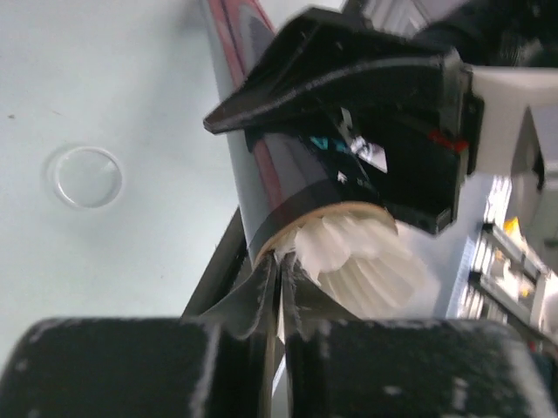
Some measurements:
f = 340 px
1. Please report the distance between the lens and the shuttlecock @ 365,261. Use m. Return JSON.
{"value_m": 0.143}
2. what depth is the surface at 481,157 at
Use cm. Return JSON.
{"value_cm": 16.6}
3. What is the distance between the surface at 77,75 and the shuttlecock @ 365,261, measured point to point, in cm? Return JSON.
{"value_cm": 36.5}
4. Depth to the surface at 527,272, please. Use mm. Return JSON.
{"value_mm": 857}
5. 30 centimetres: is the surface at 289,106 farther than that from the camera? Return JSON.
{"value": false}
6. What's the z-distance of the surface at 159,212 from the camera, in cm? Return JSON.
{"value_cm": 39.4}
